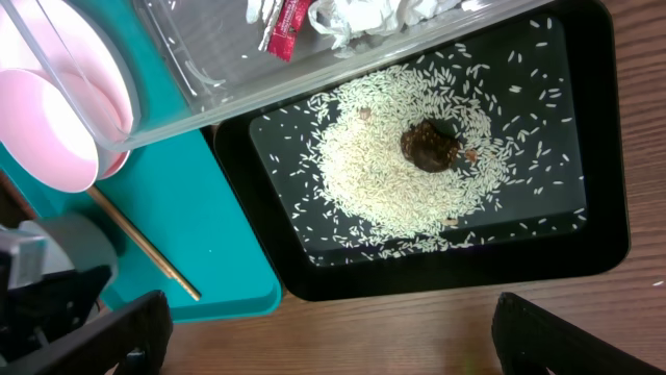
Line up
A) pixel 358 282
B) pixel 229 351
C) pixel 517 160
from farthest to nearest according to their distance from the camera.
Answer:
pixel 229 351 > pixel 358 282 > pixel 517 160

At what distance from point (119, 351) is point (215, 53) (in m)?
0.256

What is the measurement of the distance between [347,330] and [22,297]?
31.2 centimetres

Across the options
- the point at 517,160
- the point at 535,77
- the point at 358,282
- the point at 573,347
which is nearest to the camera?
the point at 573,347

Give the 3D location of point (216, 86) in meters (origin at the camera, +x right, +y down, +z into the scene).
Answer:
(-0.098, -0.086, 0.291)

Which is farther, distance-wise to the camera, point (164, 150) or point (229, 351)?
point (229, 351)

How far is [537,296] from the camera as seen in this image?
301mm

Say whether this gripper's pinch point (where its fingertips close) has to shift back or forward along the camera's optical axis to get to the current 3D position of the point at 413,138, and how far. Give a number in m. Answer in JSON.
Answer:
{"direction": "forward", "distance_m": 0.158}

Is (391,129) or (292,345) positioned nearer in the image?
(391,129)

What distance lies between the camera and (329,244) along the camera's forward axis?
0.340 metres

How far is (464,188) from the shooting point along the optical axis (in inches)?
10.78

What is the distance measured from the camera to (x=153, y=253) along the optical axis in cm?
41.7

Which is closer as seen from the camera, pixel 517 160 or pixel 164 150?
pixel 517 160

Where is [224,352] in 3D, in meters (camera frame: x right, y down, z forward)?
(-0.152, 0.239, 0.482)

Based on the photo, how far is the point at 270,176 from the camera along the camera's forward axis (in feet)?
1.064

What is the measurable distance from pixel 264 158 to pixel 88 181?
0.601 feet

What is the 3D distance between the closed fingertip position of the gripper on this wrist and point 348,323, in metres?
0.315

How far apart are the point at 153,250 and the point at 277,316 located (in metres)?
0.174

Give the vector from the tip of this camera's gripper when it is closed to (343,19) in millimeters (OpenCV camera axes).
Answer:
(7, -116, 68)

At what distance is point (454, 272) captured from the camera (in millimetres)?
288

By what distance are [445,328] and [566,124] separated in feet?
0.743

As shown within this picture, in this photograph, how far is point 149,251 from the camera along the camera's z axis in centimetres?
41.6

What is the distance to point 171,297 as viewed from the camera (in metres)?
0.456

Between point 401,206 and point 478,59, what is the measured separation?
12.8 centimetres

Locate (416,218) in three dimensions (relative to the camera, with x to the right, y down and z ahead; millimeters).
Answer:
(76, 28, 296)

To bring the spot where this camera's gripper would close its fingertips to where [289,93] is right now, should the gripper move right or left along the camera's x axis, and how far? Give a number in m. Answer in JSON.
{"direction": "left", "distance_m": 0.020}

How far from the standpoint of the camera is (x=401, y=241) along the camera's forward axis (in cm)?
31.4
